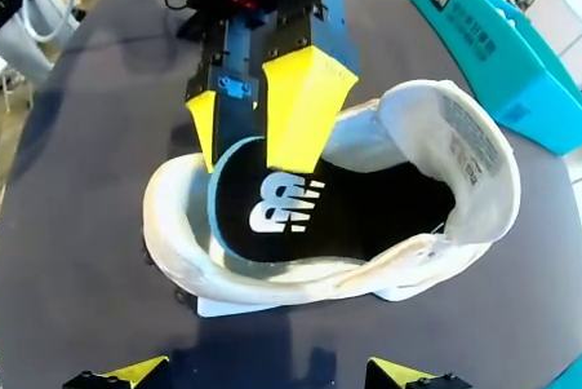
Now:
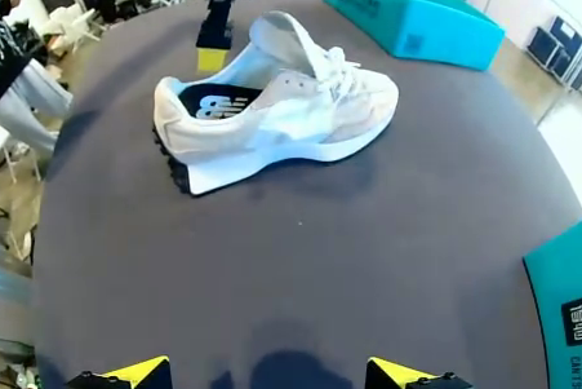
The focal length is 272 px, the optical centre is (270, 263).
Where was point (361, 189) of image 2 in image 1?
[414, 342]
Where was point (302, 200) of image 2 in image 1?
[344, 352]
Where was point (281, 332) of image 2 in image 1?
out of view
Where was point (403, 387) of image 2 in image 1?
on the gripper
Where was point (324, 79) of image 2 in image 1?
[459, 236]
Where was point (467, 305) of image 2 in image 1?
out of view
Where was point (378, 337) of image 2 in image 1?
out of view
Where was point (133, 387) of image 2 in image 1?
on the gripper
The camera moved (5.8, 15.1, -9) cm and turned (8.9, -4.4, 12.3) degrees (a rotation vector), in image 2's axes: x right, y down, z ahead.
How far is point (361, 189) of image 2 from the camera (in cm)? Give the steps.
Match in image 1: (414, 342)
Lens distortion: too large to triangulate
Depth ≈ 27.7 cm
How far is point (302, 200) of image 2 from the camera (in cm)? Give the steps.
Match in image 1: (344, 352)
Lens distortion: too large to triangulate
Depth ≈ 27.6 cm
